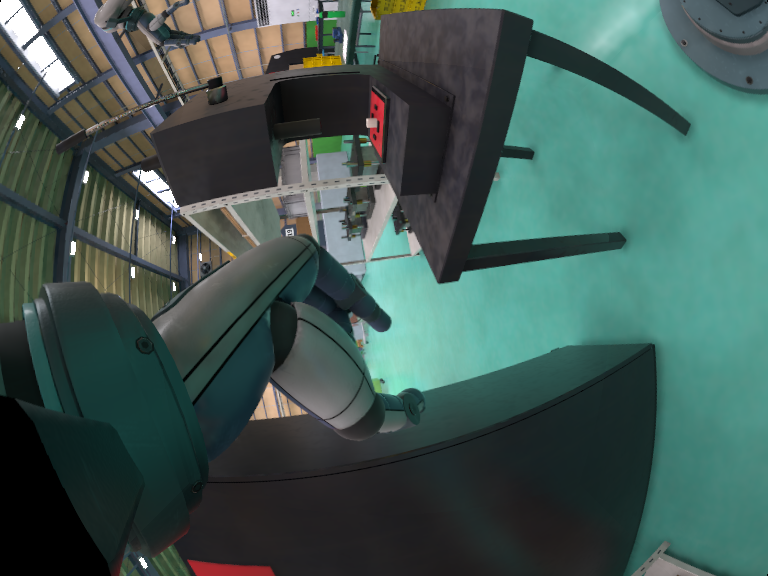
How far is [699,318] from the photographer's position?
52.8 cm

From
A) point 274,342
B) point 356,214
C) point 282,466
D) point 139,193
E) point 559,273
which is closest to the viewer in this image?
point 274,342

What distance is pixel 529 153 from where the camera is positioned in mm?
1222

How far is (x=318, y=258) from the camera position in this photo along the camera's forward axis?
0.405 feet

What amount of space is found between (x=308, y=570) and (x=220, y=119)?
1.01 meters

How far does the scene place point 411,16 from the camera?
494mm

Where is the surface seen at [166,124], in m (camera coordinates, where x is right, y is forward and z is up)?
(-0.474, 0.431, 0.357)

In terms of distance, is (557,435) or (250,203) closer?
(557,435)

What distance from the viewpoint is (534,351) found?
59.30 inches

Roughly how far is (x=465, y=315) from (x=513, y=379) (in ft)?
4.99

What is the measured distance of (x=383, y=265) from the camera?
18.012 feet

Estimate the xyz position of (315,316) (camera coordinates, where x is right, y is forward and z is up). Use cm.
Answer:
(-2.1, 8.6, -0.9)

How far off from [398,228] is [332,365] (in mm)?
2966

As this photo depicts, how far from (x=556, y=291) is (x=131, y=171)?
12598 millimetres

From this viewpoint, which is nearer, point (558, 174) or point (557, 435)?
point (557, 435)

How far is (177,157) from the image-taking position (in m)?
0.47

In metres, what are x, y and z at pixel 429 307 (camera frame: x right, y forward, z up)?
(0.520, 3.265, -0.223)

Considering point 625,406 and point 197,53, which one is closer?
point 625,406

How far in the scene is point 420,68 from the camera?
53.9 cm

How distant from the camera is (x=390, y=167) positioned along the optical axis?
627 millimetres

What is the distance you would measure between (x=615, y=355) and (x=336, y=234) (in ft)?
24.94

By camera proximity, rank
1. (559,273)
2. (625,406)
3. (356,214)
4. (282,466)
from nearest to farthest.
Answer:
(282,466)
(625,406)
(559,273)
(356,214)

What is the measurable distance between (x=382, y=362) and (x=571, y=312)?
266.06 inches
